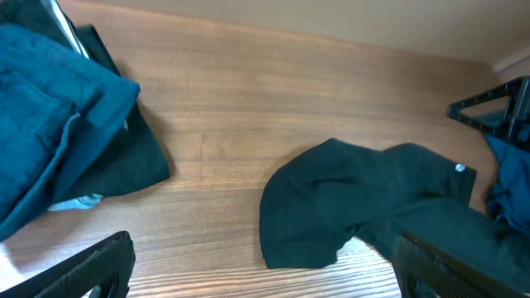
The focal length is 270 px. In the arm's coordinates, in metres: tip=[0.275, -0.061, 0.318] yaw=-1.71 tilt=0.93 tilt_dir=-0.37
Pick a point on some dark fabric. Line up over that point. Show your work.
Dark fabric: pixel (350, 190)
Spot straight below the gripper: (197, 267)
Gap right in the image ~ 0.259 m
Gap up in the image ~ 0.131 m
Image right, in the arm's axes = (cos(yaw), sin(yaw)) = (cos(-1.71), sin(-1.71)) = (-0.139, -0.990)
Image up, in the arm's axes = (-sin(yaw), cos(yaw)) = (0.990, -0.139)
Move = gap right * image right + gap up * image up = 0.259 * (-0.139, -0.990) + 0.131 * (0.990, -0.139) = (0.094, -0.275) m
New position = tip + move = (0.275, -0.061) + (0.094, -0.275) = (0.369, -0.336) m
Distance to move = sqrt(0.094**2 + (-0.275)**2) = 0.291 m
Already lined up (within 0.02 m)? 0.291 >= 0.02, so no
